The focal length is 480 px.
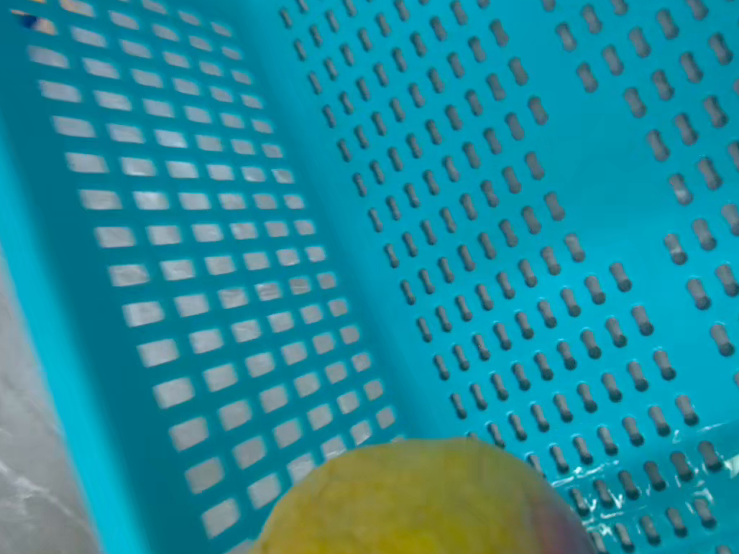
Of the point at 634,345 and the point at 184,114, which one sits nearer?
the point at 634,345

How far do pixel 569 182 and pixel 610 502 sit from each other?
10.5cm

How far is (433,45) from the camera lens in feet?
0.606

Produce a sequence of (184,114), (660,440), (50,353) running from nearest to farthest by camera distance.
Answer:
(50,353)
(660,440)
(184,114)

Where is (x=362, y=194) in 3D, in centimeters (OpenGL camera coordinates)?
(-0.1, 3.1, -20.1)

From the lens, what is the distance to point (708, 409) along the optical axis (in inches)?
5.54

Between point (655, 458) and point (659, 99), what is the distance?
11.0cm

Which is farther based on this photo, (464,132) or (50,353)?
(464,132)

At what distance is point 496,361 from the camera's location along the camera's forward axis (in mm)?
174

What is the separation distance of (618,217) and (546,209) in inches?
0.94

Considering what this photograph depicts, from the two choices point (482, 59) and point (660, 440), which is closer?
point (660, 440)

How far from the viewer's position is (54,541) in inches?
12.03

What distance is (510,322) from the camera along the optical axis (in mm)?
171

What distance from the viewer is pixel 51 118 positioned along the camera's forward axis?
0.143 m

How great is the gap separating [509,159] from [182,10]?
13.3 cm

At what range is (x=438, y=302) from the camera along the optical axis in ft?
0.606

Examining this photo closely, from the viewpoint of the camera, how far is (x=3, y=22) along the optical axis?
147mm

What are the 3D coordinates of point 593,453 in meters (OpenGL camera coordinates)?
(0.079, -0.058, -0.157)

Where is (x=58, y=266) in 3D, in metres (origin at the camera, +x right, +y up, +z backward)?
(-0.073, 0.002, -0.126)

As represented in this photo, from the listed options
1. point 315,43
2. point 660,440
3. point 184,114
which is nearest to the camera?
point 660,440

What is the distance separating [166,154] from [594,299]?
14.7 cm

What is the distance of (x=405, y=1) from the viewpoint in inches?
7.49

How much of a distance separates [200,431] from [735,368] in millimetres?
159
